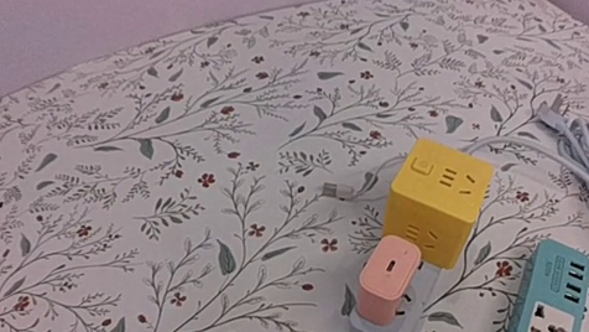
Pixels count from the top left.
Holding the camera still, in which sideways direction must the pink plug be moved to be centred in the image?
left
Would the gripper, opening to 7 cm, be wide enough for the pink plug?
yes
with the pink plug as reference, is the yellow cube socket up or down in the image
up
